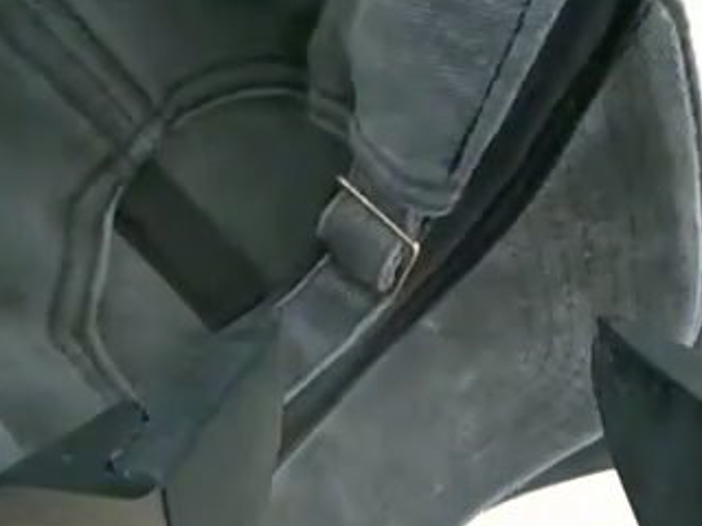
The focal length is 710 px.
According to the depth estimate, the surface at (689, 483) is 0.08 meters from the camera.
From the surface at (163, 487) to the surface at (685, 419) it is 0.06 meters.
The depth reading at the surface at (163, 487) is 0.06 meters.
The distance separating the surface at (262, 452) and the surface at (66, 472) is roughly 0.03 meters.
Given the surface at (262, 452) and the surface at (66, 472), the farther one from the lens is the surface at (262, 452).
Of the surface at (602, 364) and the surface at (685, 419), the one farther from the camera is the surface at (602, 364).
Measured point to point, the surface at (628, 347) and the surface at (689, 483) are 0.02 meters apart.
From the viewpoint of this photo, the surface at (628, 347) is 0.09 meters away.
